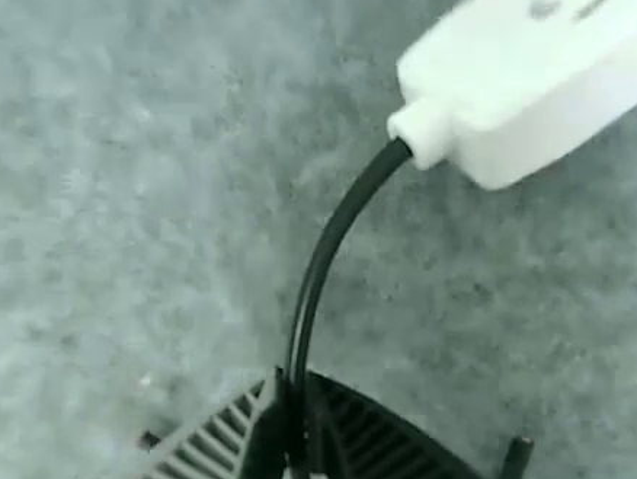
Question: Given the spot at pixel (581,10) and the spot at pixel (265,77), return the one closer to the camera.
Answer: The spot at pixel (581,10).

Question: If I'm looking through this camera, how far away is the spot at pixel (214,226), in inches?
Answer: Around 5.7 inches.

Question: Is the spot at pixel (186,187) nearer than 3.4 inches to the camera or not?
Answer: No.

